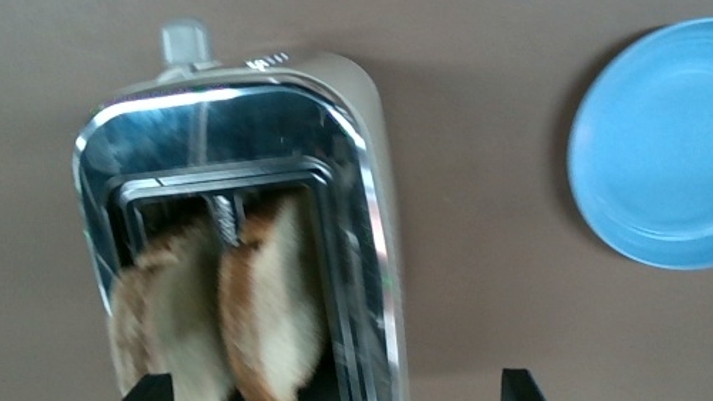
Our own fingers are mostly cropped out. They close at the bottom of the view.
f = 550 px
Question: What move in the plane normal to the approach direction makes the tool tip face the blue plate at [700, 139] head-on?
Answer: 26.7 cm to the right, 6.6 cm up

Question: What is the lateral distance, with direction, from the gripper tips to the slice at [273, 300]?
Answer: 3.9 cm to the left

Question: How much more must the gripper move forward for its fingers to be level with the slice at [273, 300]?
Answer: 10.0 cm

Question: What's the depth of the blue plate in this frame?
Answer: 43.5 cm

